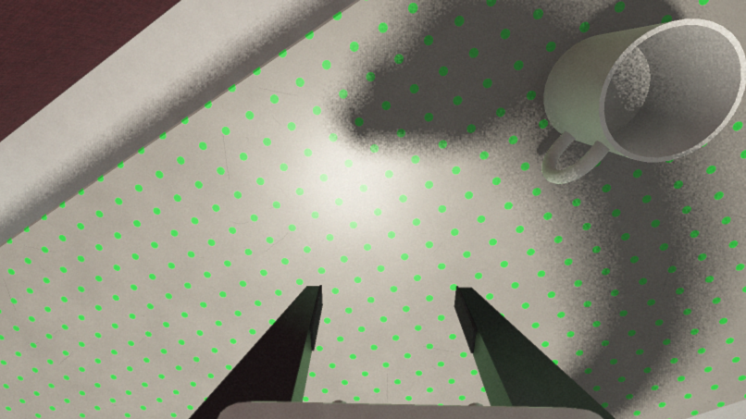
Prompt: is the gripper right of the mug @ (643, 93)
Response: No.

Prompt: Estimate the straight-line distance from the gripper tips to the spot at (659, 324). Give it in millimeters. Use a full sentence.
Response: Measured from the fingertips, the spot at (659, 324) is 347 mm away.

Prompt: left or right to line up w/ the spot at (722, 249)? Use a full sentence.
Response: In the photo, the spot at (722, 249) is found to the right of the gripper.

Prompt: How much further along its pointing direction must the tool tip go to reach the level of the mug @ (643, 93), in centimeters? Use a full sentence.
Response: To be level with the mug @ (643, 93), the gripper must still advance 16.6 cm.

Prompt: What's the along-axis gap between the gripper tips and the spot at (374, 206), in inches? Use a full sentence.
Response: The approach-axis offset between the TCP and the spot at (374, 206) is 6.8 in.

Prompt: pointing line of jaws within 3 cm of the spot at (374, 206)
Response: Yes.

